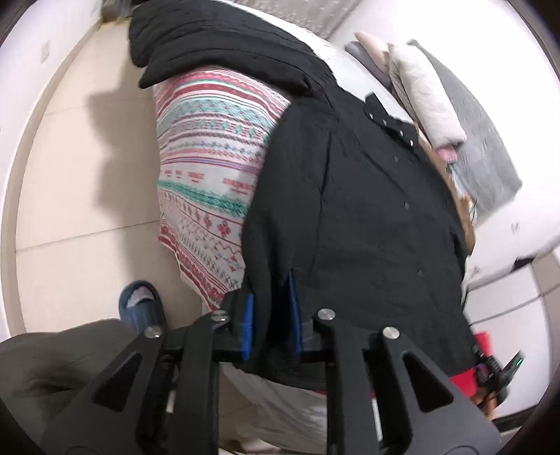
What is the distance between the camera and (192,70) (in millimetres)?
250

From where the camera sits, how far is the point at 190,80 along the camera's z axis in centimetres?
24.4

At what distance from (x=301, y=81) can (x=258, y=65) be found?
7.6 centimetres

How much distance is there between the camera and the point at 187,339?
0.198 ft

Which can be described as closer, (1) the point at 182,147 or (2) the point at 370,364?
(2) the point at 370,364

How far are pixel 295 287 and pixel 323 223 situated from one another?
13.5 centimetres

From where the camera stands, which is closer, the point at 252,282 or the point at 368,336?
the point at 368,336

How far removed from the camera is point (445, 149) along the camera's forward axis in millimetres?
1103

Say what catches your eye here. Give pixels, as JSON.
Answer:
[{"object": "patterned blanket", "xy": [210, 182]}]

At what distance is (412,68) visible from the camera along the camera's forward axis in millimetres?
984

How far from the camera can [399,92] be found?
3.807 feet

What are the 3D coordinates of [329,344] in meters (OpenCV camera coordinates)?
(0.019, 0.042, 0.063)

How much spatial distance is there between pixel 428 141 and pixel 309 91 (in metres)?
1.36

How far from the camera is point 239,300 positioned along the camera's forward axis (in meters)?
0.08

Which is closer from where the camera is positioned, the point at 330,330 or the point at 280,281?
the point at 330,330

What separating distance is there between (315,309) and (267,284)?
0.092ft

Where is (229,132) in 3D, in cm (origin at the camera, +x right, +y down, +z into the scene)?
(-4.8, -9.6, 21.6)

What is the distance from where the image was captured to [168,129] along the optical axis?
0.828 ft
